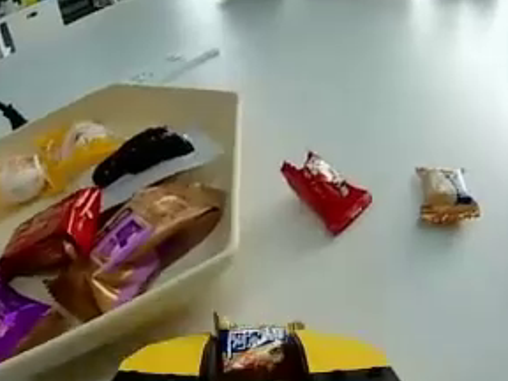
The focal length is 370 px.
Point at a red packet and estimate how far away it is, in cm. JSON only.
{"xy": [325, 191], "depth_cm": 16.5}
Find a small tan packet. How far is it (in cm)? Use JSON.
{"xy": [445, 194], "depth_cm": 15.0}
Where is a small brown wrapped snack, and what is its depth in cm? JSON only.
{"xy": [256, 346], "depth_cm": 11.0}
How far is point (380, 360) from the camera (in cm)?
8.6
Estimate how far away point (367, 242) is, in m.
0.153
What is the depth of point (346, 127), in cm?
22.4
